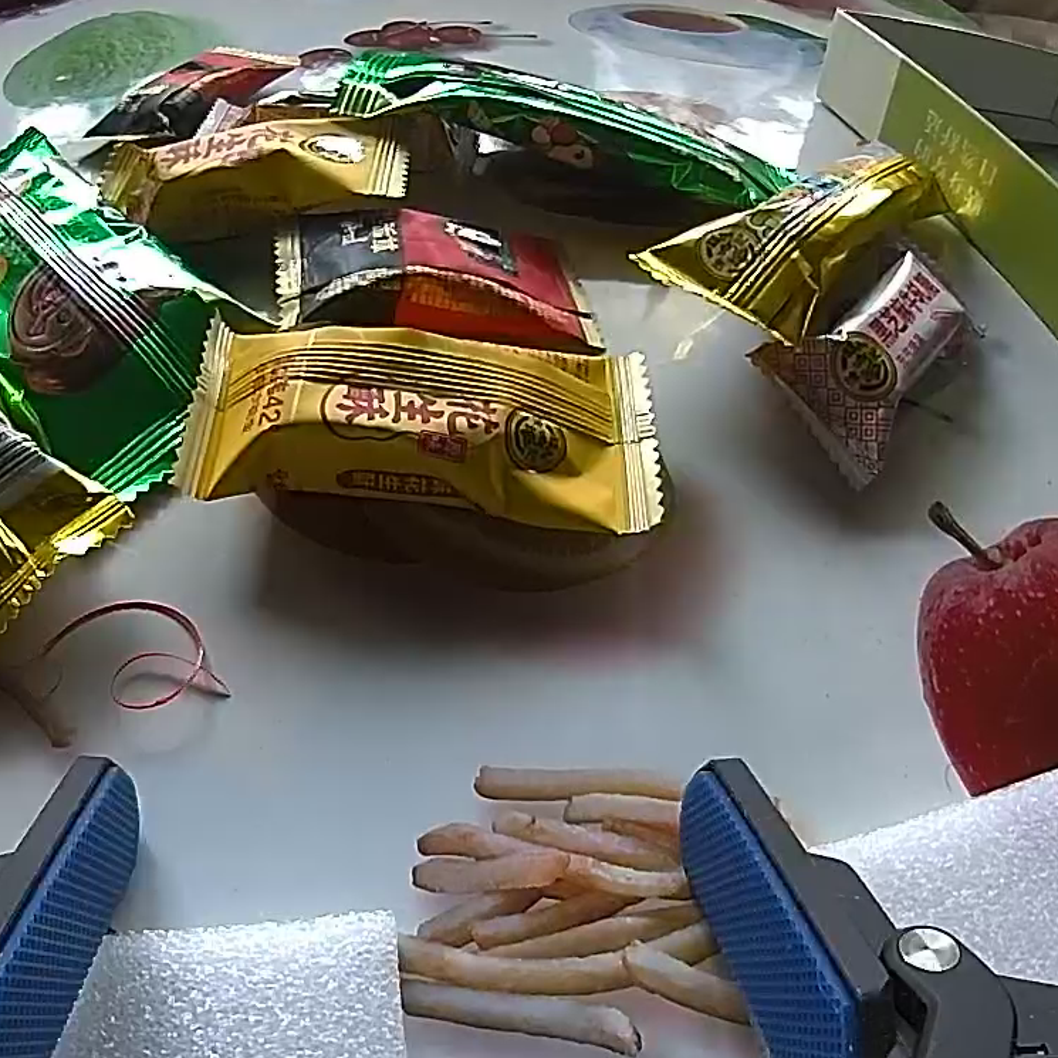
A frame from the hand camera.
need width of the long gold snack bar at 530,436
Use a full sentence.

The width of the long gold snack bar at 530,436 is 28 mm.

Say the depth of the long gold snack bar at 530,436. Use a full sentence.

The distance from the camera to the long gold snack bar at 530,436 is 141 mm.

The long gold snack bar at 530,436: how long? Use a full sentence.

The longest side of the long gold snack bar at 530,436 is approximately 79 mm.

